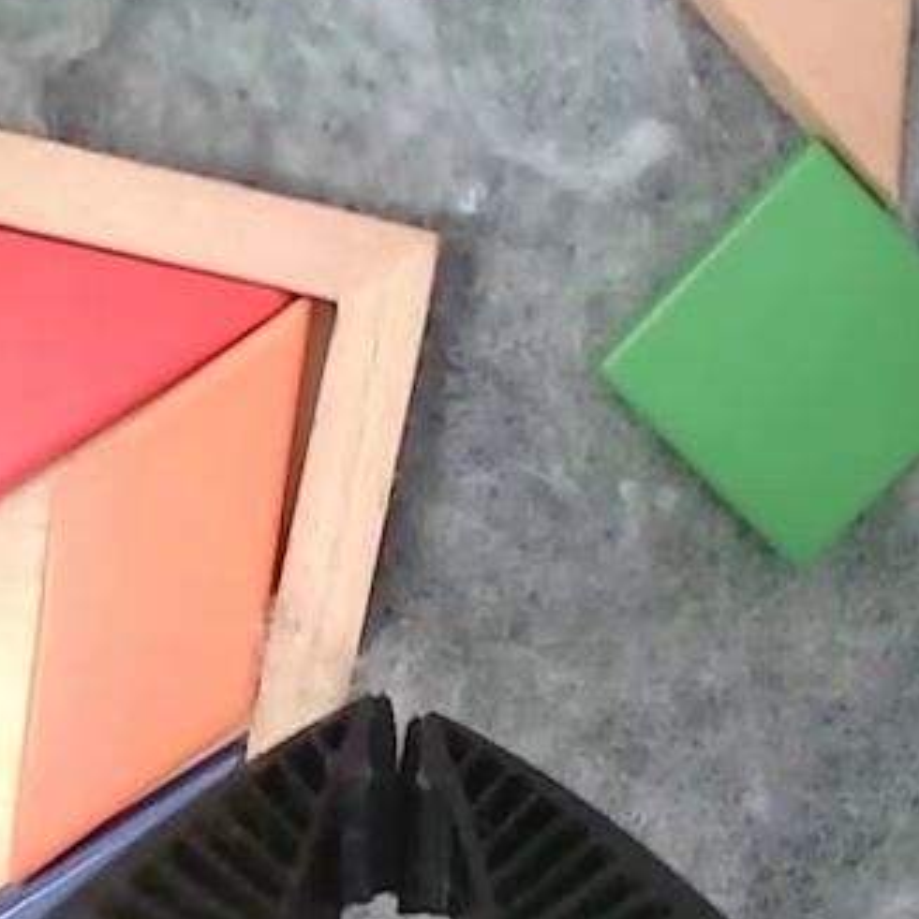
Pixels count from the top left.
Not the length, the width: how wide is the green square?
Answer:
3.6 cm
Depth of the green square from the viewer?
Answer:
14.9 cm
